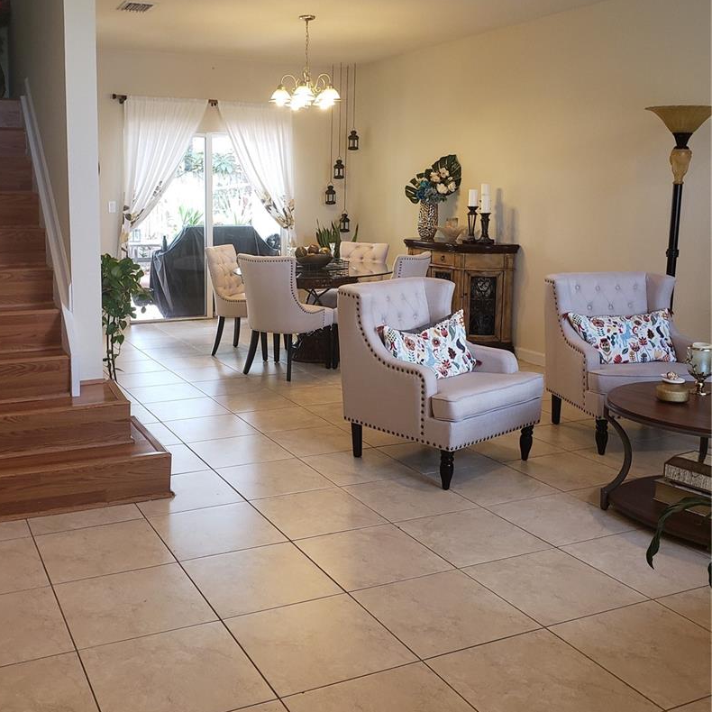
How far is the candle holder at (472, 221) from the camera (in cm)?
721.4
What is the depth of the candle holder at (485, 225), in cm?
701.4
